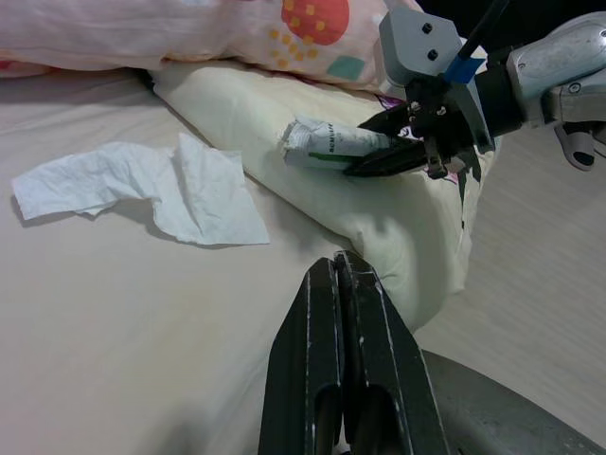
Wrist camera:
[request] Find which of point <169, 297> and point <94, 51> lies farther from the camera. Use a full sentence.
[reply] Ranking point <169, 297> and point <94, 51> by depth, the farther comes out as point <94, 51>.
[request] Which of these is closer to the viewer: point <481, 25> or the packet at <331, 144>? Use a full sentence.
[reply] Between point <481, 25> and the packet at <331, 144>, the one that comes first in depth is point <481, 25>.
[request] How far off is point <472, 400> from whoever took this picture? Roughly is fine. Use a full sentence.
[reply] The image puts point <472, 400> at a depth of 34cm.
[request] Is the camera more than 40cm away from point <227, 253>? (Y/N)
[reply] N
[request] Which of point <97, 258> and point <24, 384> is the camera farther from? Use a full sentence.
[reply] Comparing point <24, 384> and point <97, 258>, the more distant object is point <97, 258>.
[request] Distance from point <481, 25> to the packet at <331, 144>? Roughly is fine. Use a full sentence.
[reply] The straight-line distance between the packet at <331, 144> and point <481, 25> is 13cm.
